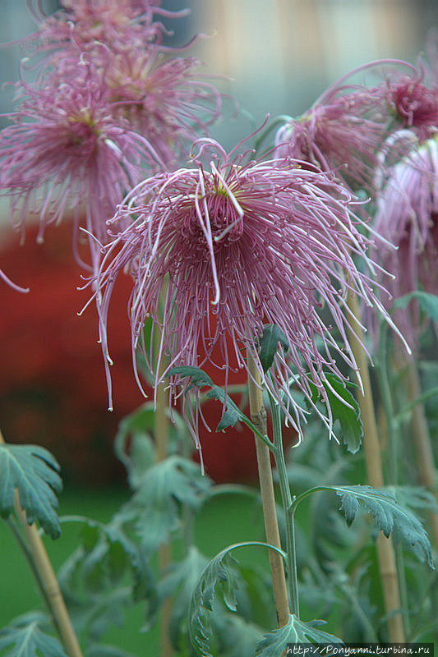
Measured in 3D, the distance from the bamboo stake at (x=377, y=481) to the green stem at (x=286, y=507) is 8.1 inches.
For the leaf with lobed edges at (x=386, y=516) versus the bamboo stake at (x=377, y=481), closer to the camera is the leaf with lobed edges.
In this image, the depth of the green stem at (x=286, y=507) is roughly 25.3 inches.
